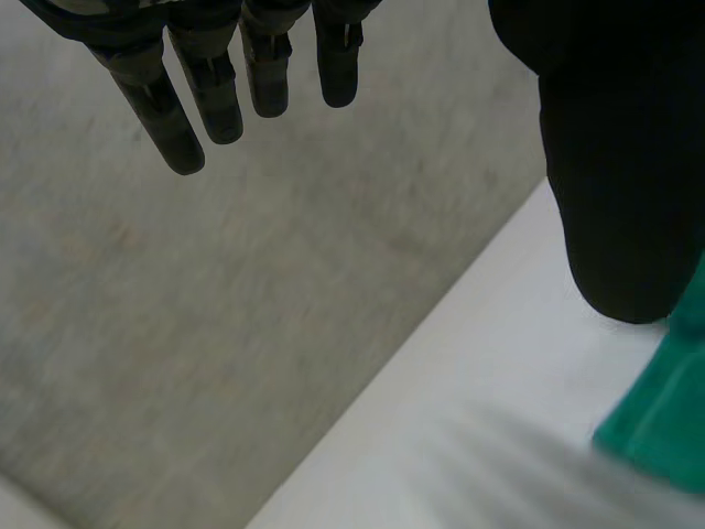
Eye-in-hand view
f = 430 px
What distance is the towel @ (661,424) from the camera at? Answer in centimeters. approximately 25.9 cm
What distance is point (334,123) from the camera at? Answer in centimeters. approximately 66.0 cm
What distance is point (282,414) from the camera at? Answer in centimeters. approximately 62.9 cm
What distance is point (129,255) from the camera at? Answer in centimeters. approximately 59.6 cm
